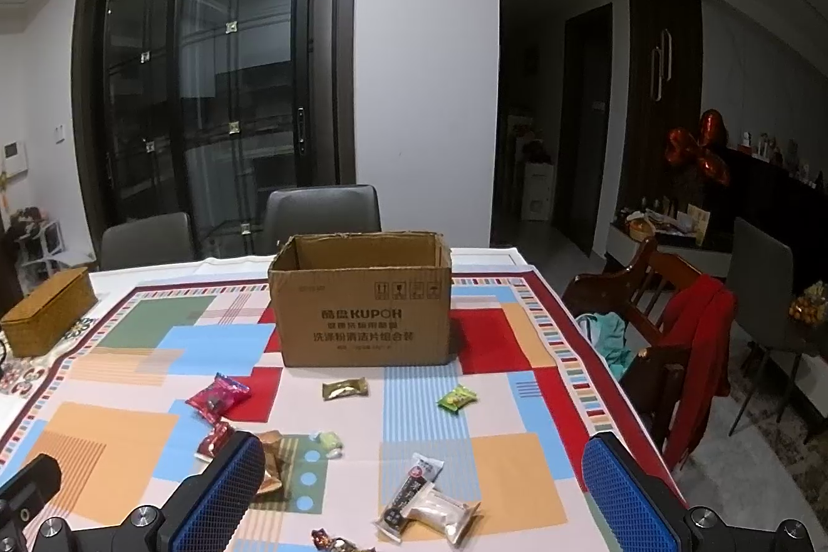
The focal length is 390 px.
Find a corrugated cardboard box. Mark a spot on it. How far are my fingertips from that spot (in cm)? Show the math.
Where the fingertips would meet: at (427, 425), depth ~ 12.9 cm
Corrugated cardboard box: at (367, 298), depth ~ 48.0 cm
Ahead = object depth - fingertip depth = 48.0 - 12.9 = 35.1 cm
Right of the fingertips ~ -7.1 cm
Down from the fingertips ~ -6.2 cm
Straight-line distance = sqrt(ahead**2 + right**2 + down**2) = sqrt(35.1**2 + (-7.1)**2 + (-6.2)**2) = 36.3 cm
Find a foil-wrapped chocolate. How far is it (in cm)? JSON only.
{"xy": [343, 550], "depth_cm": 28.6}
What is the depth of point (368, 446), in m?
0.419
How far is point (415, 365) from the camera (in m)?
0.541
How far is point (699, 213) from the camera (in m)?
2.173
